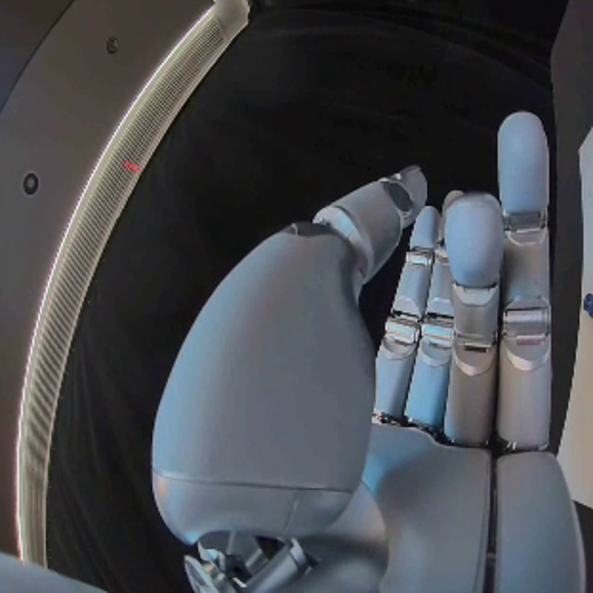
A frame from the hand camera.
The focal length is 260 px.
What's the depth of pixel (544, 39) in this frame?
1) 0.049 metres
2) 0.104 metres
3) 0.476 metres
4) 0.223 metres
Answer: 3) 0.476 metres
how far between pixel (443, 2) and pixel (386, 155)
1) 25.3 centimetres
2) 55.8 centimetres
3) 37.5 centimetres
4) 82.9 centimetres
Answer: 4) 82.9 centimetres
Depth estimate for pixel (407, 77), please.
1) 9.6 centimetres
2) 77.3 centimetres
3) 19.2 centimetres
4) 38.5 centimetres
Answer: 2) 77.3 centimetres
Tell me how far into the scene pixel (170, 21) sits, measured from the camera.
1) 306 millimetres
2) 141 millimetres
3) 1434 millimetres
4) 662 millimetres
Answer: 3) 1434 millimetres
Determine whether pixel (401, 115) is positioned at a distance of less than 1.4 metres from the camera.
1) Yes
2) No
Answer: 1) Yes
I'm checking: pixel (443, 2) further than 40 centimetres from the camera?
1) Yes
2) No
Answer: 1) Yes
